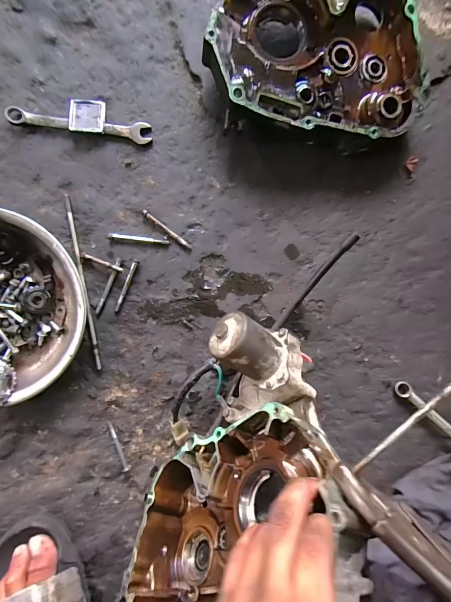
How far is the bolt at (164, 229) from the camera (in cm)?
38.7
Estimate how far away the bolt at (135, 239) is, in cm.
38.7
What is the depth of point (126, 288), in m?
0.384
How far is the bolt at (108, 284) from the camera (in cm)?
38.5
